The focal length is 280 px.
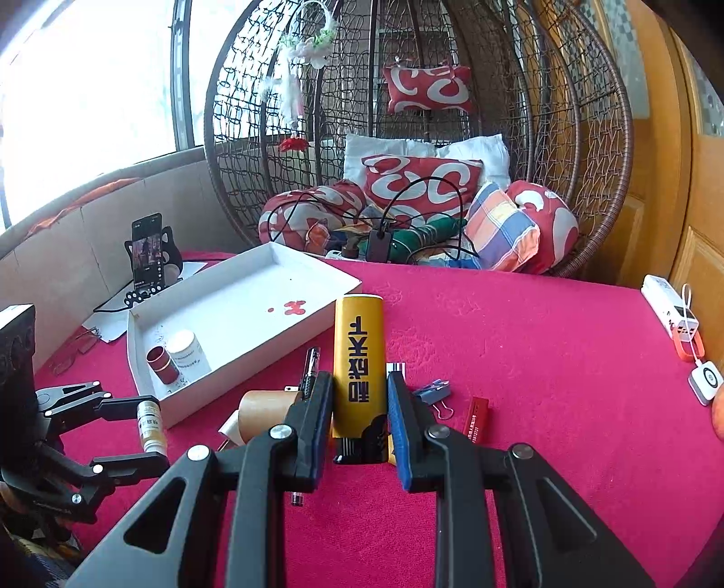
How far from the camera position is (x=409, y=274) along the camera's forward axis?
44.7 centimetres

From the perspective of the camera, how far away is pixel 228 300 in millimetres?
420

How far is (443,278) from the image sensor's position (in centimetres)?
43.0

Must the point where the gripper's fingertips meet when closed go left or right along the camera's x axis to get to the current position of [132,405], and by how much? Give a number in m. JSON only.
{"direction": "left", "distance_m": 0.178}

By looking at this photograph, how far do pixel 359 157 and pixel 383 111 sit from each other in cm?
23.8

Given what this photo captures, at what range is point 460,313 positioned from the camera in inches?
13.86

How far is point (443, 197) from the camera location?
76.2cm

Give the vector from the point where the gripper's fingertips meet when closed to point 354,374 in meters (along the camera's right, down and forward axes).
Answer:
(-0.003, -0.007, -0.014)

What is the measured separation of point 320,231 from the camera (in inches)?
22.67

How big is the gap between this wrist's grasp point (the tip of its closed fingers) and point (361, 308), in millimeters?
35

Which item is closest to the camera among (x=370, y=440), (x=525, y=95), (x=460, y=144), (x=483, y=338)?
(x=370, y=440)

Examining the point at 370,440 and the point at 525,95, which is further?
the point at 525,95

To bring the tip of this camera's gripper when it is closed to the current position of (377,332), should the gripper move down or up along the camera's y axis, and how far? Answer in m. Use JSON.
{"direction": "up", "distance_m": 0.025}

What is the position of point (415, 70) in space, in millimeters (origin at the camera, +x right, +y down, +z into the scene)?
(191, -807, 690)

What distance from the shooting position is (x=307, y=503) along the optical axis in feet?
0.57

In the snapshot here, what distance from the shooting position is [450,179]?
2.485 ft

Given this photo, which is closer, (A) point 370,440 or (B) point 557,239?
(A) point 370,440

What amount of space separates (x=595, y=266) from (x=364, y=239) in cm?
60.2

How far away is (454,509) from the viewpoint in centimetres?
4.6

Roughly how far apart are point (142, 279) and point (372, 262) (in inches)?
17.56

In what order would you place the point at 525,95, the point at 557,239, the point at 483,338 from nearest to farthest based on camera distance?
1. the point at 483,338
2. the point at 557,239
3. the point at 525,95

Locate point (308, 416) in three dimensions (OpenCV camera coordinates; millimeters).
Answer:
(-16, 35, 83)

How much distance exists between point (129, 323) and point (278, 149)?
0.66 m

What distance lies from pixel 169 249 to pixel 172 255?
1.5cm

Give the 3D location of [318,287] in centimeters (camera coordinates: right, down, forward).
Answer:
(-6.4, -2.9, 43.0)

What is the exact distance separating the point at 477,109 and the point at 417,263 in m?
0.69

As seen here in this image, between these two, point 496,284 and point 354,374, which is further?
point 496,284
